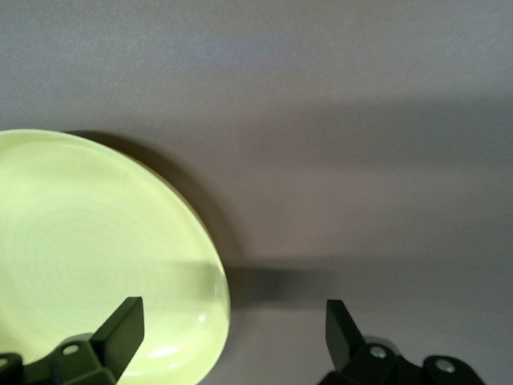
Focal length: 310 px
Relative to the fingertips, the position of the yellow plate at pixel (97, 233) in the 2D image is higher.
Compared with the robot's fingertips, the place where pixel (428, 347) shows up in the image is lower.
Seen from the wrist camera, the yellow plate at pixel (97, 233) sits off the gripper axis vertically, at 3.5 cm up.
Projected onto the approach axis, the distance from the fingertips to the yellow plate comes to 1.8 cm.
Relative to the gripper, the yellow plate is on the left.
